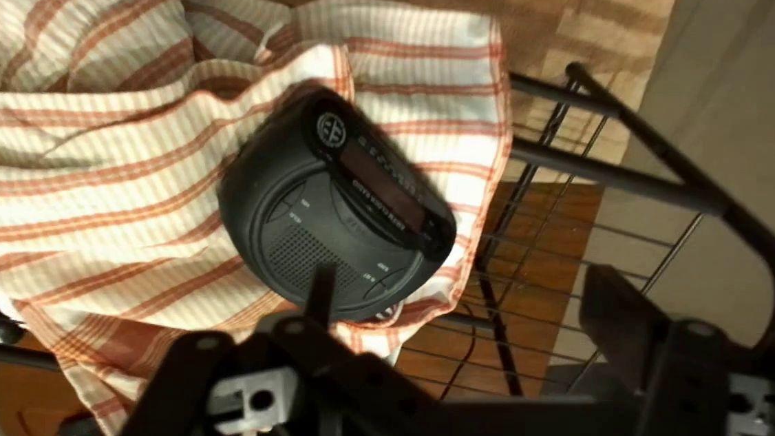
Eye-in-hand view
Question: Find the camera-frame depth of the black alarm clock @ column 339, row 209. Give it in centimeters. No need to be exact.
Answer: Approximately 28 cm

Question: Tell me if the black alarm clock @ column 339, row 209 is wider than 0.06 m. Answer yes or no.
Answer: Yes

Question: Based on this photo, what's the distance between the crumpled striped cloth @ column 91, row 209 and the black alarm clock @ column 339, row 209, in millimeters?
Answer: Approximately 129 mm

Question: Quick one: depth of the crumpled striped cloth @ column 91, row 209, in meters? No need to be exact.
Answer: Approximately 0.26 m

